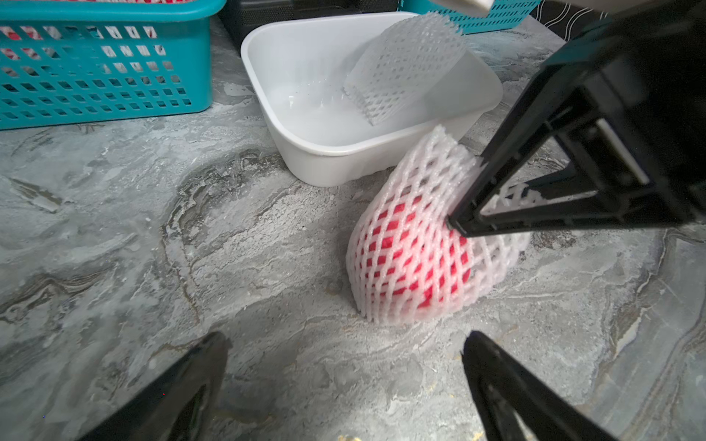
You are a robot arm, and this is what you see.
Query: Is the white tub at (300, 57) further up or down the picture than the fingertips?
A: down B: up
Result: B
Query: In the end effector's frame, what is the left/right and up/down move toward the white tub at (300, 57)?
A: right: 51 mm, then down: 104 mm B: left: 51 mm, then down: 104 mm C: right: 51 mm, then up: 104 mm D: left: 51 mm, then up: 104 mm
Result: D
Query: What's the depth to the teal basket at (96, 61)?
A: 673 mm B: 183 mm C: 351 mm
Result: B
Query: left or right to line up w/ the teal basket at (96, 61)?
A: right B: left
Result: B
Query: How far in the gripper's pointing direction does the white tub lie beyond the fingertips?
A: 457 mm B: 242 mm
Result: B
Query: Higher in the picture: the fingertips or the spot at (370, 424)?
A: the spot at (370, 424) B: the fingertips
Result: B
